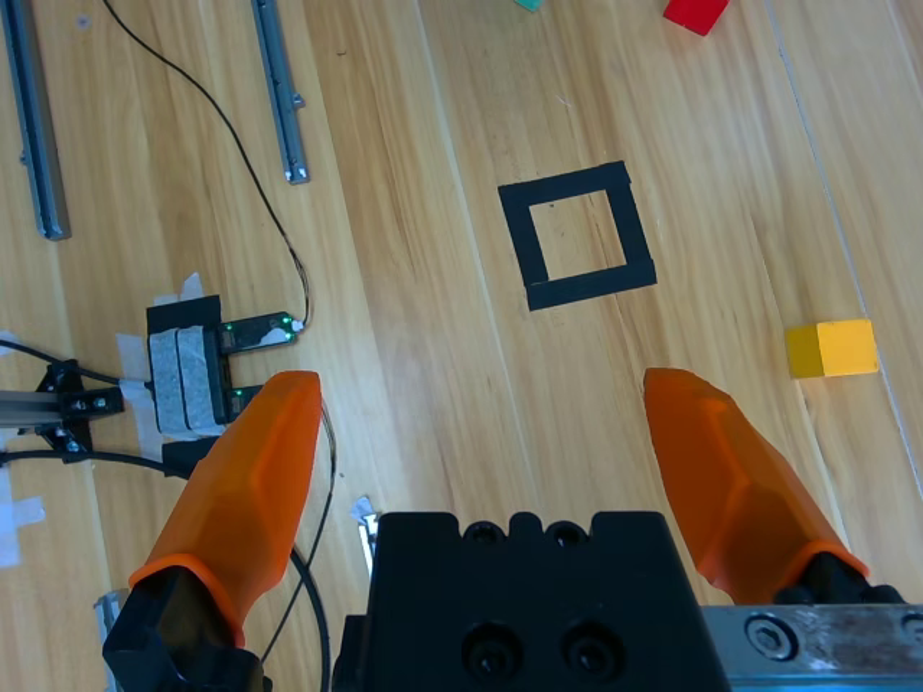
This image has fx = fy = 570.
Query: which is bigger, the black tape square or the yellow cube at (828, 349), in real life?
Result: The black tape square
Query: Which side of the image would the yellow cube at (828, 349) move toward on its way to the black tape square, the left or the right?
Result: Left
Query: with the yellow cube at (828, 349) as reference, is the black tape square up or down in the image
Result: Up
